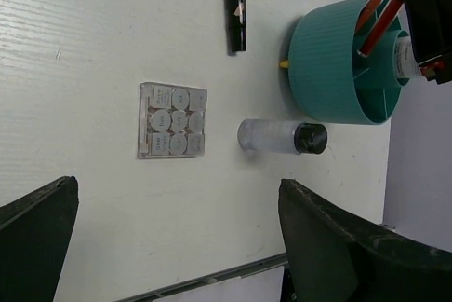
Q: Is the vial seen at <292, 137> small enough across to fit a 0.018 meters opening?
A: No.
Q: What depth would a depth sensor at the camera report for the vial seen at <292, 137> in metres? No need to be exact.
A: 0.36 meters.
Q: The vial seen at <292, 137>: how long in metres? No need to be exact.
A: 0.10 meters.
